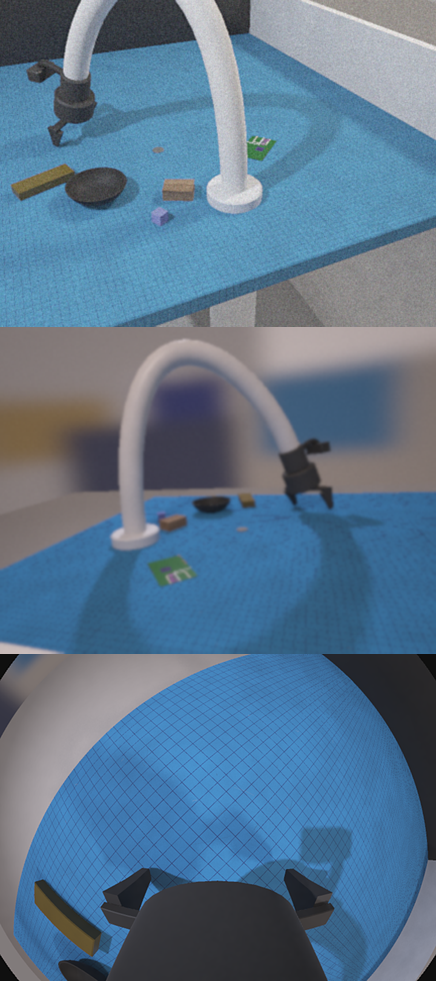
I want to know how far the block @ (71, 916) is from the camera. Roughly is fine. Answer: Approx. 4 inches
What is the distance between the block @ (71, 916) and the spot at pixel (119, 734), measured point to point? Roughly is fine. Answer: Approx. 8 inches
Give an estimate of the distance between the spot at pixel (153, 876) and the spot at pixel (147, 729). Roughly is fine. Answer: Approx. 5 inches
In this picture, how far from the camera is the spot at pixel (153, 876)? Roughly is fine. Answer: Approx. 5 inches
Give me the direct distance from the spot at pixel (191, 849) to the spot at pixel (167, 730). Roughly is fine. Answer: Approx. 4 inches
distance from camera to the spot at pixel (145, 860)? Roughly is fine. Answer: Approx. 5 inches
Tell me the distance from the viewpoint to the spot at pixel (167, 730). Roughly is fine. Answer: Approx. 5 inches
